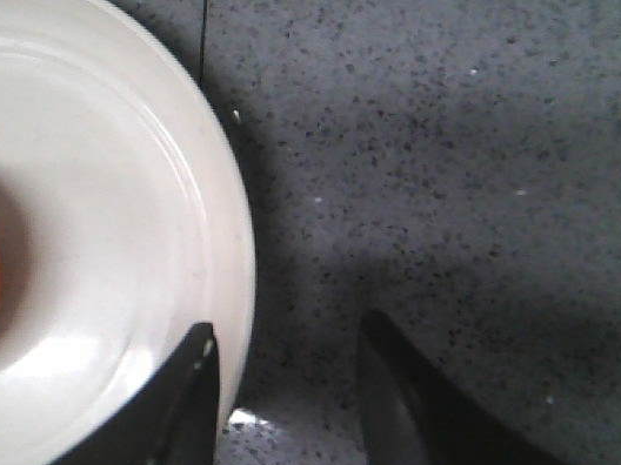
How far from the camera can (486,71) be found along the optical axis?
20.4 cm

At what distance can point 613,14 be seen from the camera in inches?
8.11

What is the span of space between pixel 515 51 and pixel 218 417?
0.165m

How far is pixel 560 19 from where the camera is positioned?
0.675 feet

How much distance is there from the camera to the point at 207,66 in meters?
0.204

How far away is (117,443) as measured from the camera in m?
0.073

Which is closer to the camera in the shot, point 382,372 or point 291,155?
point 382,372

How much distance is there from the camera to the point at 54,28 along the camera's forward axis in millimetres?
191

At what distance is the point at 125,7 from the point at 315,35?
7.1cm

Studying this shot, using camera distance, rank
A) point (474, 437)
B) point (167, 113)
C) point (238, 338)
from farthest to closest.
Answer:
point (167, 113), point (238, 338), point (474, 437)

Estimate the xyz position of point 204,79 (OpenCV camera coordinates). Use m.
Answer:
(-0.038, -0.055, 0.204)

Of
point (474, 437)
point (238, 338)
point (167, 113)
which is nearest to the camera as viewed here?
point (474, 437)

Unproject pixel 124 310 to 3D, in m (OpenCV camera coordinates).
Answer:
(-0.063, 0.026, 0.194)

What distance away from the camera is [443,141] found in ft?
0.661

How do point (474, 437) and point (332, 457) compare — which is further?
point (332, 457)

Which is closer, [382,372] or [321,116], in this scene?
[382,372]

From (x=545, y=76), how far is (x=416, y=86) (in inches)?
1.73

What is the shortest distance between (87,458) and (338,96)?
0.157 metres

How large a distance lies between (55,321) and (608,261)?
7.29 inches

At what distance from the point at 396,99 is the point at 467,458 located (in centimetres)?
15.3

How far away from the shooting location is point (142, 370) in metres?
0.191

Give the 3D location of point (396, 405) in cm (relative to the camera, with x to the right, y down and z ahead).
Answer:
(1.2, 2.4, 8.4)

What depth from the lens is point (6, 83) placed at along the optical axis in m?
0.200
